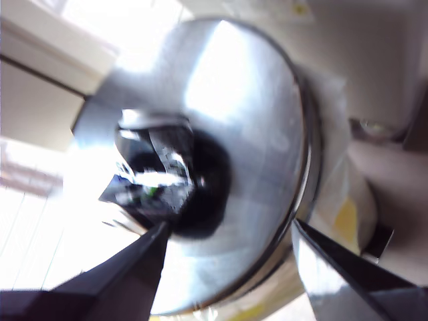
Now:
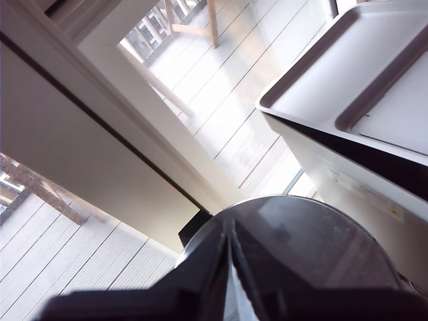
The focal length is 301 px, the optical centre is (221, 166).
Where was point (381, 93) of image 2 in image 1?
out of view
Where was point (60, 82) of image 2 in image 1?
out of view
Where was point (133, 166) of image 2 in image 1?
out of view
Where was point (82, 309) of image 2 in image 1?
on the gripper
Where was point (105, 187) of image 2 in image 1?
out of view
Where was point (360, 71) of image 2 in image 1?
out of view
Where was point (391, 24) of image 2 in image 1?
out of view
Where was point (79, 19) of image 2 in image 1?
out of view
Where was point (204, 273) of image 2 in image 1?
on the gripper
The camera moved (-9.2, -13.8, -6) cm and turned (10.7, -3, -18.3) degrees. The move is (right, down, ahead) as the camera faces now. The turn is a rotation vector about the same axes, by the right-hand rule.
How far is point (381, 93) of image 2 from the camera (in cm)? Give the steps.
Match in image 1: out of view, so can't triangulate
Estimated depth: about 41.9 cm
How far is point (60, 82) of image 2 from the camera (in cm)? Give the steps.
Match in image 1: out of view, so can't triangulate
Estimated depth: about 37.2 cm
